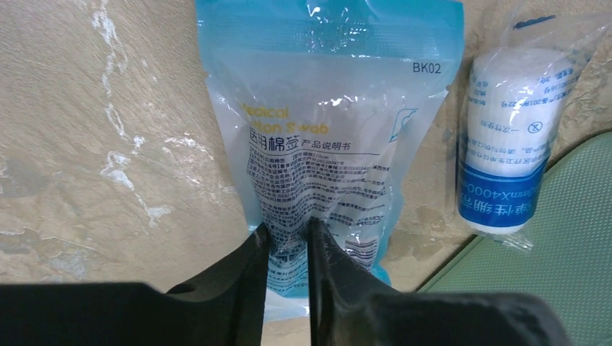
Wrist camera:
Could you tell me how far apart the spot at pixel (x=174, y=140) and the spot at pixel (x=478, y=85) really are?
0.115 m
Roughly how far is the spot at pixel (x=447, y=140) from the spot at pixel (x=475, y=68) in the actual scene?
0.042 m
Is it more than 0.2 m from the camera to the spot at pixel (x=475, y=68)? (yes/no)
no
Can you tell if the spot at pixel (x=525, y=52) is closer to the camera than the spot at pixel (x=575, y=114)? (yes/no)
yes
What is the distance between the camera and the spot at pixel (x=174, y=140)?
0.121 m
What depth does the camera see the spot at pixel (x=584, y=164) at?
0.153 m
